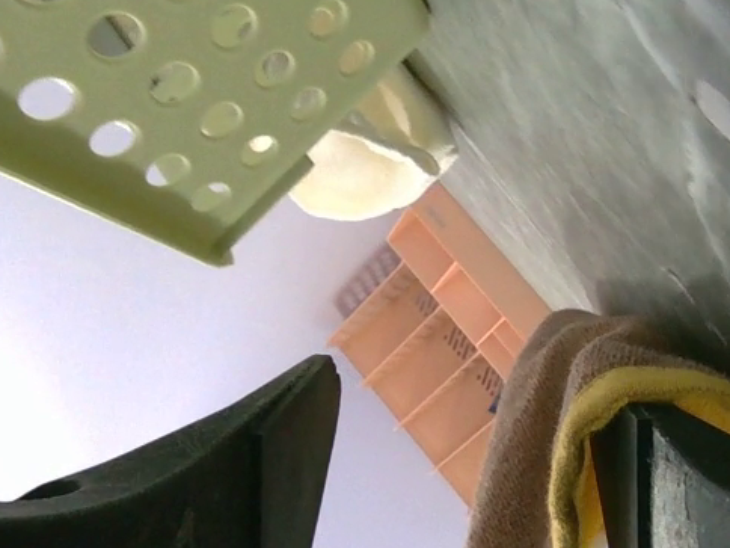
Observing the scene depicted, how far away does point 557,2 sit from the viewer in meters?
0.09

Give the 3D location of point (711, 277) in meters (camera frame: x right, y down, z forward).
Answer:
(0.066, 0.000, 0.115)

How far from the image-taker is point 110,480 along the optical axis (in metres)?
0.08

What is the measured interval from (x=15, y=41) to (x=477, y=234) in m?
0.61

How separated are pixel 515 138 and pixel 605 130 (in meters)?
0.08

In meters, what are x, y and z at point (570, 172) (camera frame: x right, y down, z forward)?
(0.051, -0.025, 0.155)

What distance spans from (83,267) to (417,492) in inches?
23.03

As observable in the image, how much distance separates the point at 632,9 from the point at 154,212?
4.40 inches

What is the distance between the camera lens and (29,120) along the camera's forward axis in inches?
4.78

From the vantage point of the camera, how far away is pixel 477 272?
0.69m

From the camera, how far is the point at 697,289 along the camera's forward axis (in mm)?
130

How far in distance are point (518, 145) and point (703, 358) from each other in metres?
0.08

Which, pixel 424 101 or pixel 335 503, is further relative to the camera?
pixel 335 503

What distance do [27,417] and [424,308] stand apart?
52.5cm

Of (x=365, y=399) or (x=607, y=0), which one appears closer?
(x=607, y=0)

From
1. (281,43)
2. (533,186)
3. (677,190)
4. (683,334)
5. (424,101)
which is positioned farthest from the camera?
(424,101)

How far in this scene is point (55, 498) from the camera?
0.07 m

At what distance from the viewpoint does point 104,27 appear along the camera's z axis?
122 mm

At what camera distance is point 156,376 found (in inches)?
35.00

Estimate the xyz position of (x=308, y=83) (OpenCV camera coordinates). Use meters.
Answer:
(-0.012, -0.043, 0.154)

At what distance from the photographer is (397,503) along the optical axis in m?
1.03

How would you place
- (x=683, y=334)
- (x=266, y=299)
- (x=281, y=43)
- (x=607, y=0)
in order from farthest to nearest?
(x=266, y=299)
(x=683, y=334)
(x=281, y=43)
(x=607, y=0)
